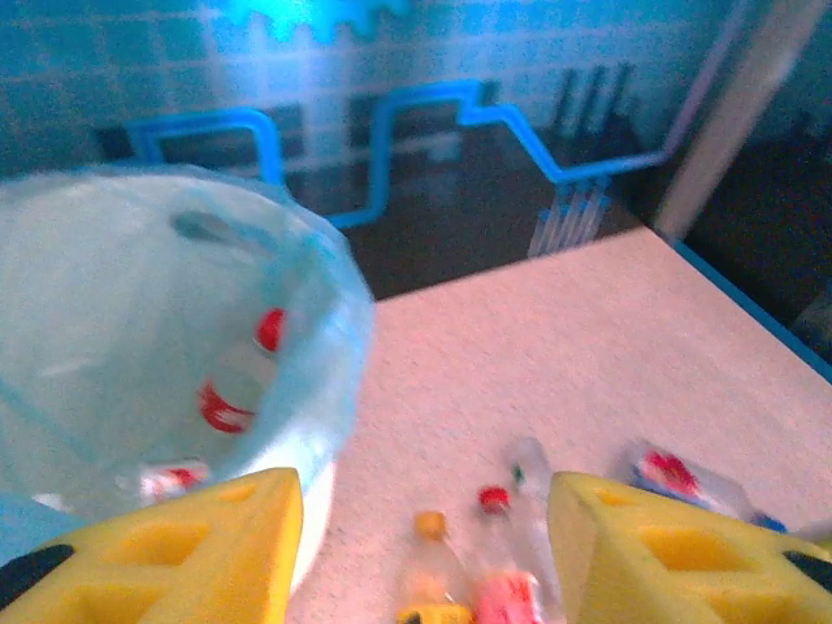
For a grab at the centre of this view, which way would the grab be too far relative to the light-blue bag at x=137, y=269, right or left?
Right.
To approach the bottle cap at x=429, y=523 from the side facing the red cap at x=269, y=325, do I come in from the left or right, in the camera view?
Left.
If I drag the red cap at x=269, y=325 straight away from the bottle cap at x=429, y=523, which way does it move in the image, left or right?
Left.
